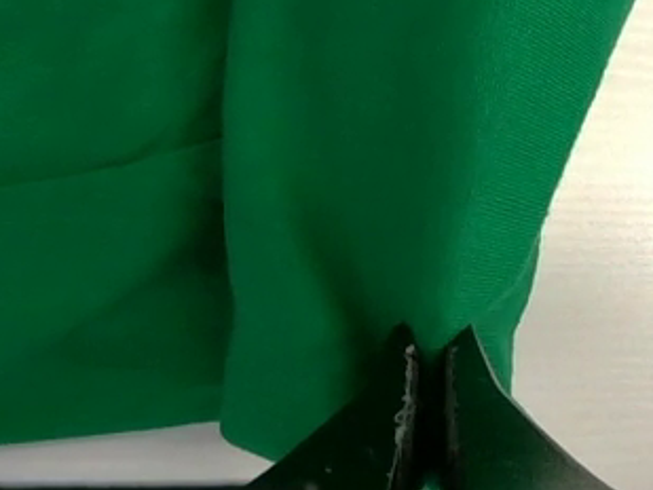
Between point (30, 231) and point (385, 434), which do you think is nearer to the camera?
point (385, 434)

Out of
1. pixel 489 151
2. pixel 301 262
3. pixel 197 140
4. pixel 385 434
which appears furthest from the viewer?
pixel 197 140

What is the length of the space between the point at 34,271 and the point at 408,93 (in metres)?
0.092

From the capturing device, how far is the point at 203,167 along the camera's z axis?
0.183 meters

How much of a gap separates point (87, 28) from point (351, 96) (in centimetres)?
6.1

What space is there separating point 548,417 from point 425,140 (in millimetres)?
124

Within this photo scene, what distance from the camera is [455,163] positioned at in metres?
0.130

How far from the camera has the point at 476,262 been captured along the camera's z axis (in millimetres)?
134

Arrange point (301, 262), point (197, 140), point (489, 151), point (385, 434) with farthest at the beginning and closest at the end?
point (197, 140) → point (301, 262) → point (489, 151) → point (385, 434)

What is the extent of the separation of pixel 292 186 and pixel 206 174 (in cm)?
3.0

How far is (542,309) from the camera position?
0.217 m

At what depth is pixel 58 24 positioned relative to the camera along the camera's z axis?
17.2cm

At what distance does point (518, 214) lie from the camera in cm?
13.4

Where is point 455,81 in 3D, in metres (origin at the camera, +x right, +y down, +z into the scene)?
(0.020, -0.026, 0.128)

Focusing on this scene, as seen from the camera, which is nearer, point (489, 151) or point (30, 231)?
point (489, 151)

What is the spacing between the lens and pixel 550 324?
0.719ft

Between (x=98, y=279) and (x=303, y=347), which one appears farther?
(x=98, y=279)

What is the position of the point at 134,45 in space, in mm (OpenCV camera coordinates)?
(-39, -41, 175)

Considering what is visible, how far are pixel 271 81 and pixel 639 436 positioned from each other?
15.6cm

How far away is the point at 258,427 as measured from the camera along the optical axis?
0.175 metres

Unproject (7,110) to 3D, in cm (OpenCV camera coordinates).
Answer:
(-6.3, -2.7, 17.4)

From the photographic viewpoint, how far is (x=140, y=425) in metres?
0.197
